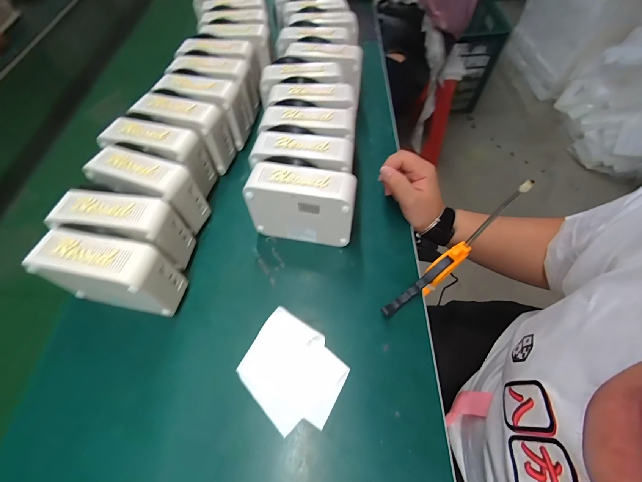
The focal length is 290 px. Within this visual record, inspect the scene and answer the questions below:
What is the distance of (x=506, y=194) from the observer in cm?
137.5

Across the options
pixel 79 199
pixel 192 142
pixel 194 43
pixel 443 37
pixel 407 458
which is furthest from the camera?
pixel 443 37

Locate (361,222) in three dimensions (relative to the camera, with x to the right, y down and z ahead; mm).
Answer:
(55, -25, 405)

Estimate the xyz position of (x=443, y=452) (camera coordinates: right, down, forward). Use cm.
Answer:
(11.5, 20.0, 27.8)

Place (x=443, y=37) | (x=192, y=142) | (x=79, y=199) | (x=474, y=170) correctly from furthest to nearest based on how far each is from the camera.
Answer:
(x=474, y=170) > (x=443, y=37) > (x=192, y=142) > (x=79, y=199)

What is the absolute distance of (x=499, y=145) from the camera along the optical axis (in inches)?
55.98

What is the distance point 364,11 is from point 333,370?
0.839 m

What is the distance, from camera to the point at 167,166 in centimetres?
34.6

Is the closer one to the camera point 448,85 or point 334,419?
point 334,419

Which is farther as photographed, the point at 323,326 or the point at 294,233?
the point at 294,233

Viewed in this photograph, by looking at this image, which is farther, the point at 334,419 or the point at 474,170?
the point at 474,170

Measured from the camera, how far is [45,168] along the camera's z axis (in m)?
0.537

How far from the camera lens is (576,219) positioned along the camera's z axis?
31.9 cm

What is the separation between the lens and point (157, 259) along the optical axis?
29.6 cm

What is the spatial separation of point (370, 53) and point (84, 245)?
61.0 cm

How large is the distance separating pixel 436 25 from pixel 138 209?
38.47 inches

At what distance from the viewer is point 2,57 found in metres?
0.689

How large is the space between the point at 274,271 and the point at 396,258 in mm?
159

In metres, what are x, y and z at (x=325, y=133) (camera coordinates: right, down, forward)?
(0.005, -0.136, 0.370)

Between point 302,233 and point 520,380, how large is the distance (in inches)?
10.86

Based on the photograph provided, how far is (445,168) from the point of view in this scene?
4.781 ft

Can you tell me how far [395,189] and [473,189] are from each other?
1245 mm

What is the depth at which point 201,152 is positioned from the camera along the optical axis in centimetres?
40.4
